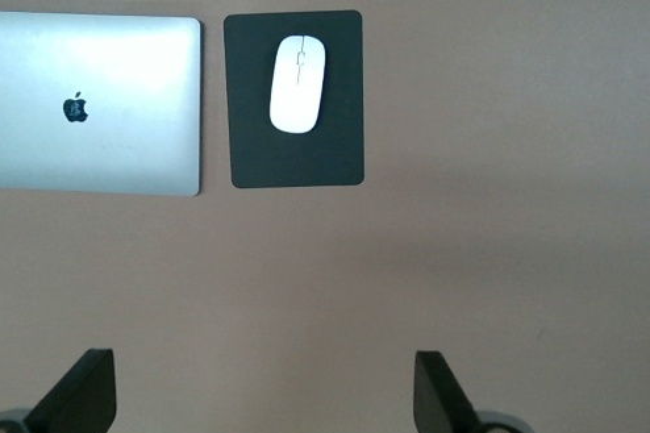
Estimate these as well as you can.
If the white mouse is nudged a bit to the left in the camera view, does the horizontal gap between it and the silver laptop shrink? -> yes
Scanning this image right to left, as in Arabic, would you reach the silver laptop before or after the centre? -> after
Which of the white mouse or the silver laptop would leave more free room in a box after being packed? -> the white mouse
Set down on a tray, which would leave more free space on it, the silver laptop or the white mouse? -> the white mouse
